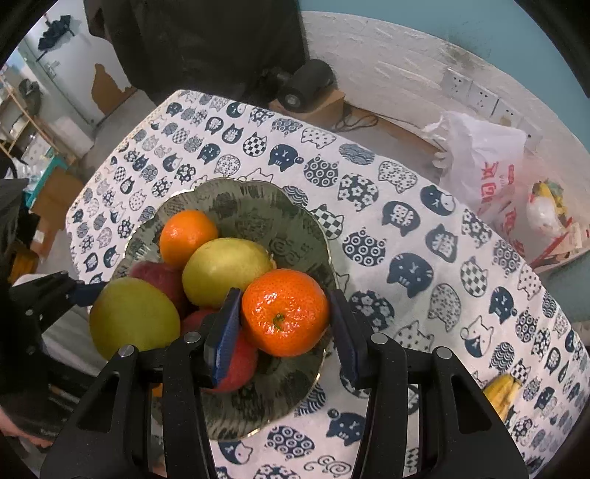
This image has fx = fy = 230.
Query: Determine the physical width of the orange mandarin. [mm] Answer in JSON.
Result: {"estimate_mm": 41}
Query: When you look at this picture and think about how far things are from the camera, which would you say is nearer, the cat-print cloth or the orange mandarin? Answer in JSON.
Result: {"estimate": "orange mandarin"}
